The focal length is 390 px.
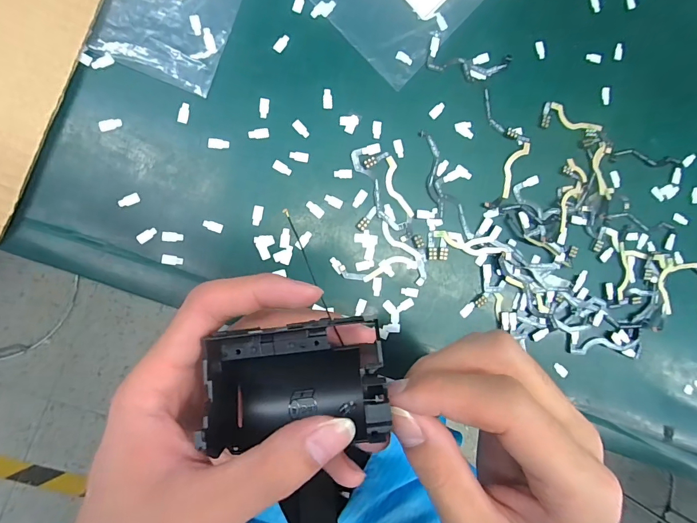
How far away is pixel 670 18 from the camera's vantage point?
0.266 meters

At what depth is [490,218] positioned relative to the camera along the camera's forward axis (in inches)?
9.54

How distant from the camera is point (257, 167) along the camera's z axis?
8.64 inches

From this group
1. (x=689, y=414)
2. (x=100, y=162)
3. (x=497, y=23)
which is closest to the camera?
(x=100, y=162)

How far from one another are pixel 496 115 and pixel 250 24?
0.156m

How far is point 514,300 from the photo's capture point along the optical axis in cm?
24.9

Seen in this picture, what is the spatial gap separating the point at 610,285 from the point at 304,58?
0.241 metres

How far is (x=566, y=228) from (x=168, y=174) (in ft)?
0.799

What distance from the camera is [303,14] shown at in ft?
0.728

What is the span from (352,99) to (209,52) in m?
0.083

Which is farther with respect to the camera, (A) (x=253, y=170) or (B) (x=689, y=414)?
(B) (x=689, y=414)

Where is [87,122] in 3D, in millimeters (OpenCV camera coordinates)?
(-139, -74, 203)

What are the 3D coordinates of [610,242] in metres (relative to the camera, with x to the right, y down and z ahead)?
(0.173, -0.012, 0.257)

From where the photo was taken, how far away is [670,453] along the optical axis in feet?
0.872

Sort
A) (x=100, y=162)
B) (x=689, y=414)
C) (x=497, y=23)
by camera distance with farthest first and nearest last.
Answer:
(x=689, y=414), (x=497, y=23), (x=100, y=162)

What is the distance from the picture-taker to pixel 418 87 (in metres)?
0.235

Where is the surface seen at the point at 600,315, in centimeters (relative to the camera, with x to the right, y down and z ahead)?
(16.5, 3.5, 25.6)

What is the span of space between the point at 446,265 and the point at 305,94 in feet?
0.431

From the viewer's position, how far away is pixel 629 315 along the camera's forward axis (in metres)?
0.262

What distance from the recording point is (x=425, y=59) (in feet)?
0.768

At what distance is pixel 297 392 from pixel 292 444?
0.044 m

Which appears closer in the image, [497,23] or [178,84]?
[178,84]

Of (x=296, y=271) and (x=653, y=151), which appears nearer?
(x=296, y=271)
